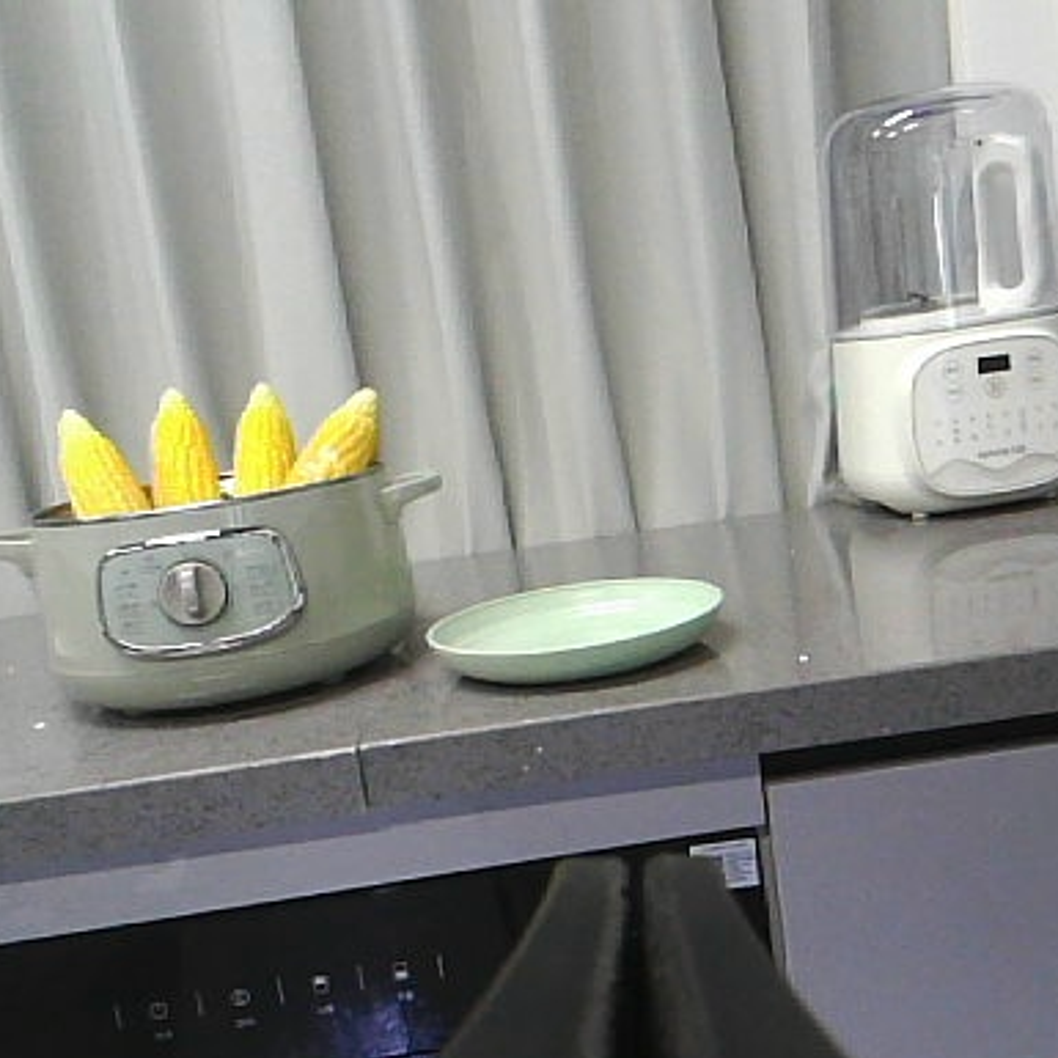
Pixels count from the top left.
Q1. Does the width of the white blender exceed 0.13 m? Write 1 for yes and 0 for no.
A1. 1

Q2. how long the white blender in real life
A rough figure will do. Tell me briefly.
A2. 0.4 m, roughly.

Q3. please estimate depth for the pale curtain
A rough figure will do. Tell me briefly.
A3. Somewhere near 1.3 m.

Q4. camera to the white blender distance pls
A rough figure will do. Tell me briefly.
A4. Maybe 1.2 m.

